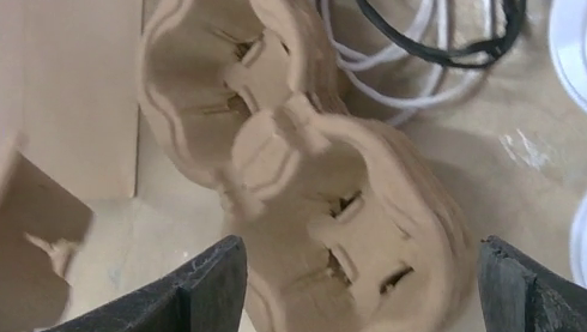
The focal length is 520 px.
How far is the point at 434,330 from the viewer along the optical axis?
7.41 inches

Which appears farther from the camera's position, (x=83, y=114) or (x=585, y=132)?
(x=83, y=114)

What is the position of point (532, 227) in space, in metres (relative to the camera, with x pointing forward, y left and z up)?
(0.229, -0.111, -0.028)

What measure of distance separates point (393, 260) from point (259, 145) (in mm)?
82

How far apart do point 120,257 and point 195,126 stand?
183mm

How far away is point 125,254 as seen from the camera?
1.361 feet

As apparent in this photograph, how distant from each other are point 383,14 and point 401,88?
0.041 metres

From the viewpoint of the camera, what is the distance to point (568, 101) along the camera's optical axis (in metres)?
0.219

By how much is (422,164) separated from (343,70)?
0.301ft

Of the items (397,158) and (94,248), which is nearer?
(397,158)

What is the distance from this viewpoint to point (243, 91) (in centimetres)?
29.9

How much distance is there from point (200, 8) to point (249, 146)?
0.082 m

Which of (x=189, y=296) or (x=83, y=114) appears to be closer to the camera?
(x=189, y=296)

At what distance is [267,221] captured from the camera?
0.256 meters

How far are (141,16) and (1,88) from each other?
107 millimetres

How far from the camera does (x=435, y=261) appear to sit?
7.35 inches

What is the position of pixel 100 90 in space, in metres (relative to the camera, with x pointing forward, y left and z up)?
(0.382, 0.131, 0.051)

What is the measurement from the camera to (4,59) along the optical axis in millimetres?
339

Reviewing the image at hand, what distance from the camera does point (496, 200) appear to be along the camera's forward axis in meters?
0.239

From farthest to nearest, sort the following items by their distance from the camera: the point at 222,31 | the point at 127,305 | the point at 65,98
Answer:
the point at 65,98, the point at 222,31, the point at 127,305

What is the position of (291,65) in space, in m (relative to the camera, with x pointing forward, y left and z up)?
(0.225, 0.000, 0.042)

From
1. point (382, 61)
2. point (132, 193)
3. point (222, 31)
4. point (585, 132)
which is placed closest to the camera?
point (585, 132)

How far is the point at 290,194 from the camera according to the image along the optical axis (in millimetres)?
241
